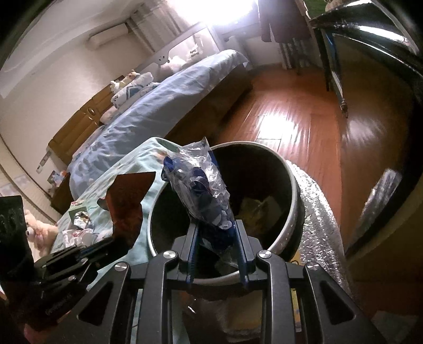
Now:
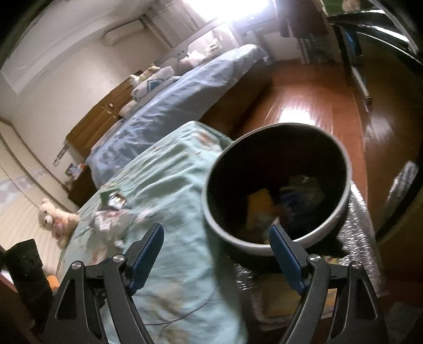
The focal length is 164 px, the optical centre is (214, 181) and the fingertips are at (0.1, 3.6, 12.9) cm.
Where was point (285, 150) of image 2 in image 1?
[239, 170]
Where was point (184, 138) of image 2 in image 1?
[141, 158]
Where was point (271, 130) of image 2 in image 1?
[223, 148]
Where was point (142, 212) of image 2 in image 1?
[101, 232]
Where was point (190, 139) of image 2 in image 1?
[147, 158]
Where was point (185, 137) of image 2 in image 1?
[143, 156]
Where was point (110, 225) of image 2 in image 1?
[74, 244]
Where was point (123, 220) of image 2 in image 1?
[85, 240]
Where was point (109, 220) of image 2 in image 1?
[74, 239]
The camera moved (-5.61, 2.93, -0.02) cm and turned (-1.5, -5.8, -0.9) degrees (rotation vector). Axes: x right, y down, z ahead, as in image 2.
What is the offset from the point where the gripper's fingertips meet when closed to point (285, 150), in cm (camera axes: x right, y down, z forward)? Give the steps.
In image 1: (239, 170)
Lens distortion: too large to triangulate
Depth ≈ 26.0 cm
Right of the camera ≈ 12.2 cm
Down from the camera ≈ -5.3 cm
From the fingertips = (right, down, depth) − fingertips = (12.2, -5.3, 26.0) − (0.1, 3.6, 12.9) = (12.1, -8.9, 13.1) cm
Between the fingers? no
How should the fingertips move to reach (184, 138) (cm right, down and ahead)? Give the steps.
In image 1: (141, 158)
Lens distortion: too large to triangulate
Depth ≈ 33.3 cm
Right of the camera ≈ -6.5 cm
Down from the camera ≈ -9.1 cm
From the fingertips = (right, down, depth) − fingertips = (-6.5, -9.1, 33.3) − (0.1, 3.6, 12.9) = (-6.6, -12.7, 20.4) cm
Between the fingers? no
